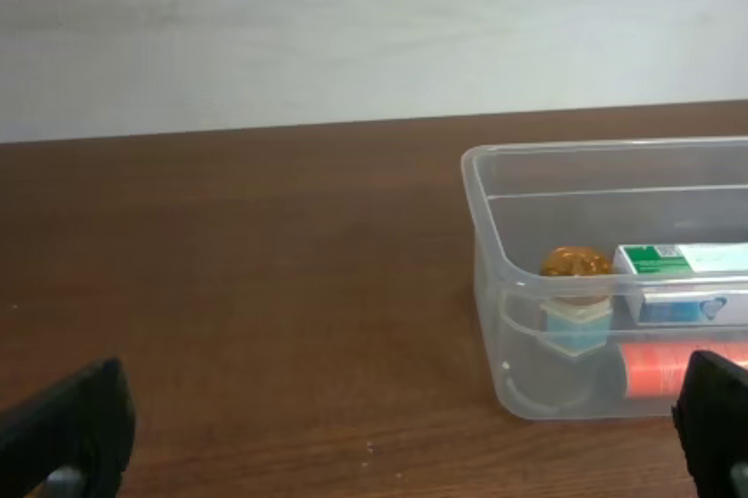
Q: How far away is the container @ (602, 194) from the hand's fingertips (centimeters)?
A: 29.2 centimeters
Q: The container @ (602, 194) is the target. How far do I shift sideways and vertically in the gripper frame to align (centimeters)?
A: 12.0 centimeters right, then 9.2 centimeters down
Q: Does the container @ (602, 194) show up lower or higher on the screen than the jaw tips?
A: higher
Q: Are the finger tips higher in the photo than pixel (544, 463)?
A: yes
